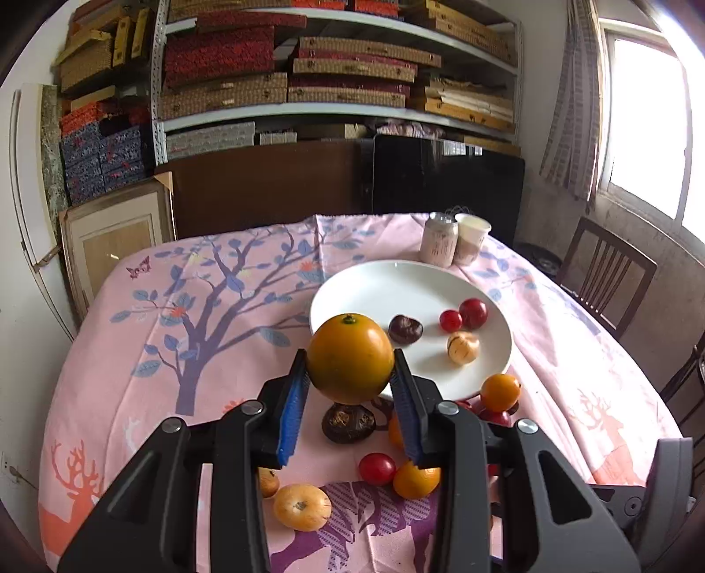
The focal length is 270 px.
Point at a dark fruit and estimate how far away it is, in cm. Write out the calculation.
Position in the image: (406, 329)
Opposite edges: (388, 326), (421, 337)
Size in the image = √((421 − 388)² + (337 − 326)²) = 35 px
Physical size ≈ 4.1 cm
Distance from the camera = focal length × physical size ÷ size in the image = 270 × 4.1 ÷ 35 = 31.6 cm
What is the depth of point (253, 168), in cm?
97.4
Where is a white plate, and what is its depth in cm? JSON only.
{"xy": [388, 291], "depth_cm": 39.9}
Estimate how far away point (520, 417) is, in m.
0.232
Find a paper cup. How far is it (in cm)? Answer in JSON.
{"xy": [470, 238], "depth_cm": 45.4}
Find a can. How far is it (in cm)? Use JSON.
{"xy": [437, 240], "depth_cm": 44.9}
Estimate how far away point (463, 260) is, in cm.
48.5
